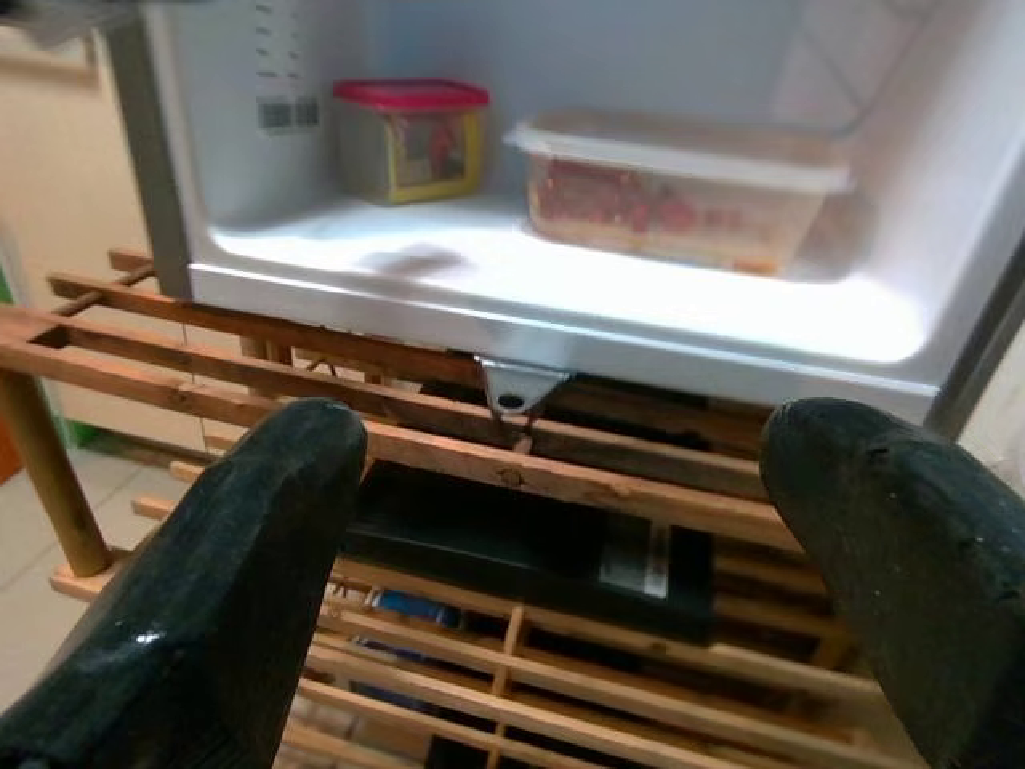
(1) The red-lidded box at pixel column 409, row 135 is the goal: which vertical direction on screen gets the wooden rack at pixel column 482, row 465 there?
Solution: Up
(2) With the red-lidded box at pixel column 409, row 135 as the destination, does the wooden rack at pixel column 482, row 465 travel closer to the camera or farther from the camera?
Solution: Farther
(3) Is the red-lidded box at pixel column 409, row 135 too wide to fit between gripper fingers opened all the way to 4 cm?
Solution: Yes
